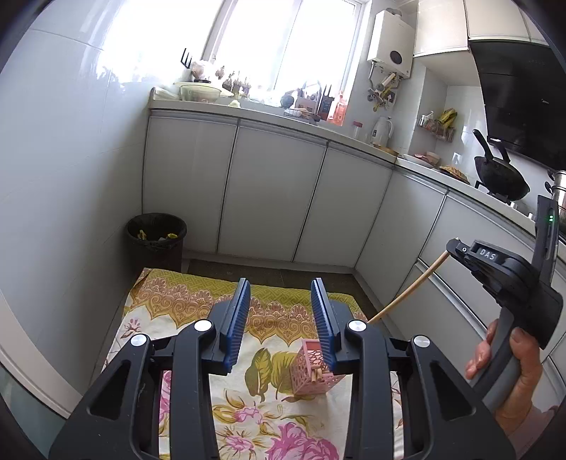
camera proximity the pink lattice utensil holder at (x=313, y=372) vs the floral cloth at (x=184, y=304):
The pink lattice utensil holder
point (x=111, y=328) vs point (x=340, y=371) depth delta:
0.505 metres
lens-to-point (x=188, y=263) distance:
1.062 metres
point (x=177, y=288) camera distance:
0.481 metres
lens-to-point (x=243, y=53) distance:
1.160 metres
